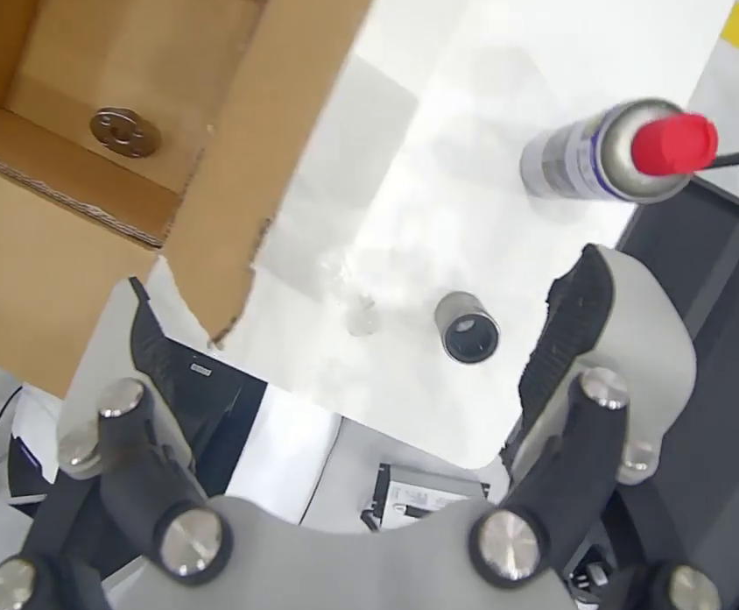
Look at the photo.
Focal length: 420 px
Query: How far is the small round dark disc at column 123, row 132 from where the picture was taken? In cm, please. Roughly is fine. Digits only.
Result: 38
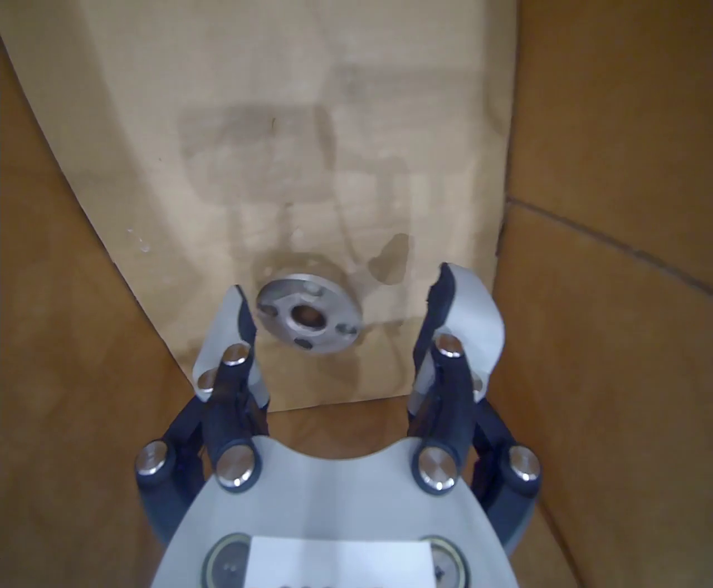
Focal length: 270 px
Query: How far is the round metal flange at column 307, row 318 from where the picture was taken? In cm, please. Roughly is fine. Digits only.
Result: 15
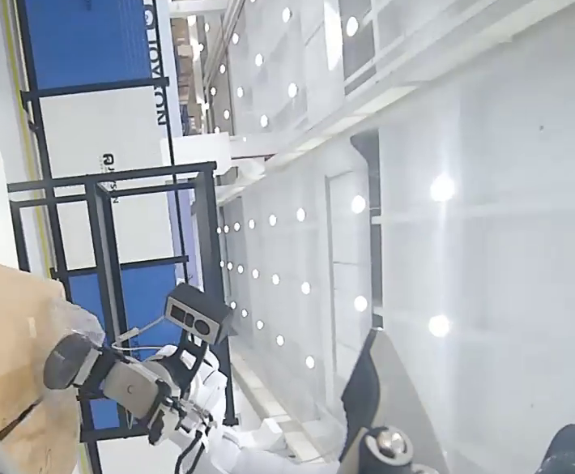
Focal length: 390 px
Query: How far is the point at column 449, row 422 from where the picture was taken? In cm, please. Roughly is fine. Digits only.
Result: 502
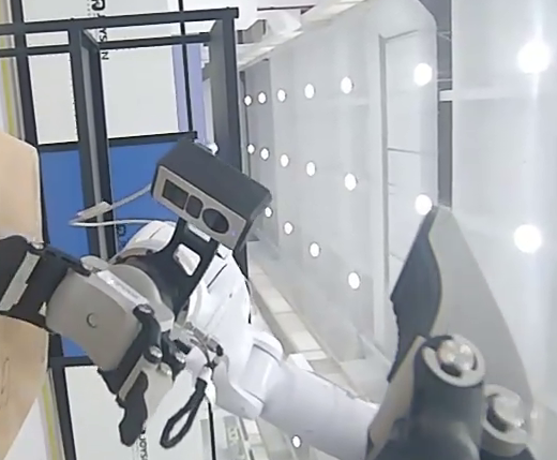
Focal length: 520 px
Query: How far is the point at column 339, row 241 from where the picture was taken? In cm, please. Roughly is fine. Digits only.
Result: 657
